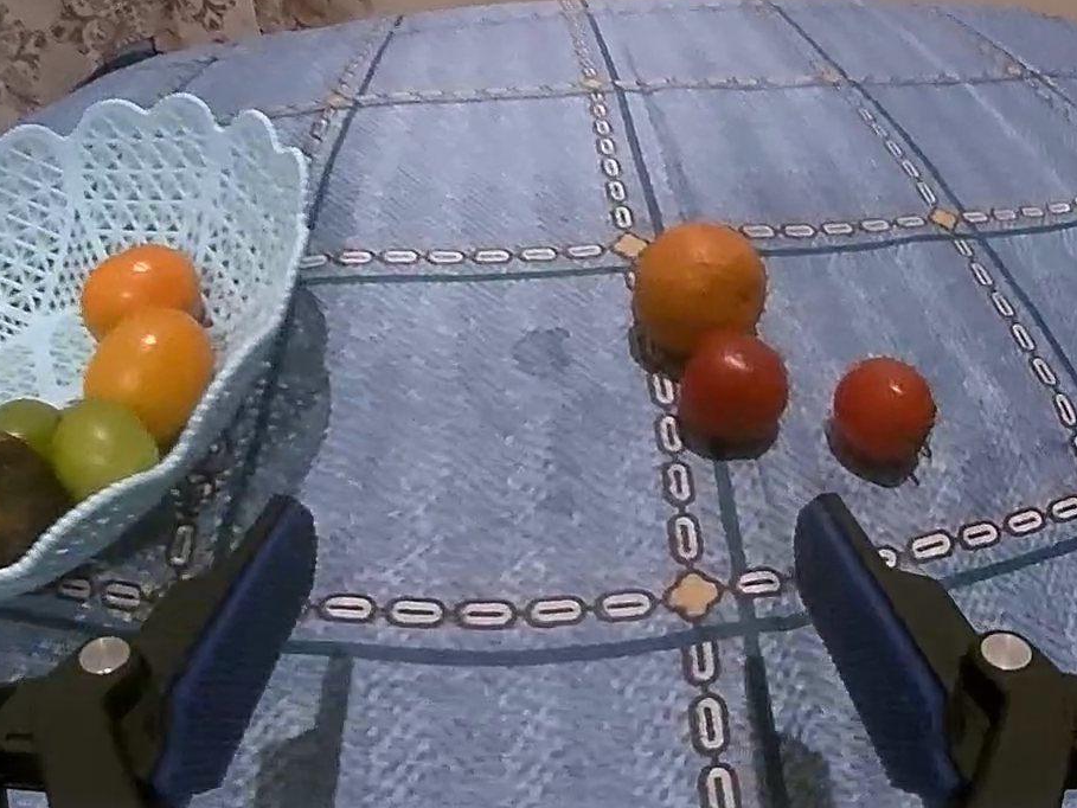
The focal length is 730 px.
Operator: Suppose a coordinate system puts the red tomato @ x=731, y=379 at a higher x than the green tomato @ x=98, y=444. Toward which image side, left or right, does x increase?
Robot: right
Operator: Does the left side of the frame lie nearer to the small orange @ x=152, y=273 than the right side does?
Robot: yes
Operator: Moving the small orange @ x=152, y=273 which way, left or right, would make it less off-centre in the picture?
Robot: right
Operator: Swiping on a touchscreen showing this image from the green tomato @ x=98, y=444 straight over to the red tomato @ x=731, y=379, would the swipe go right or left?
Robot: right
